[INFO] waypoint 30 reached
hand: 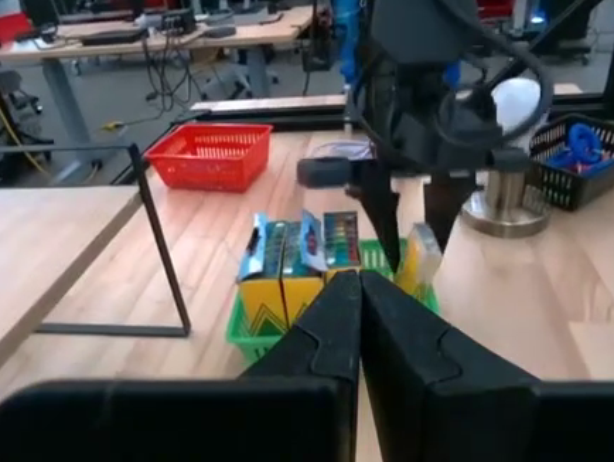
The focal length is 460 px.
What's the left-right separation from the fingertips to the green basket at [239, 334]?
left: 2.7 inches
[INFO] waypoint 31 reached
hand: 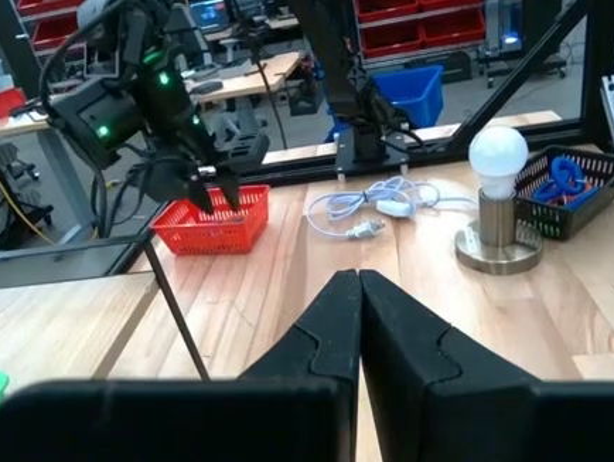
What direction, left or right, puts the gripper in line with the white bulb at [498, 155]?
right
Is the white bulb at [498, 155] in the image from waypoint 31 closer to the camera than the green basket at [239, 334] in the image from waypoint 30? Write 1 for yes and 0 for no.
0
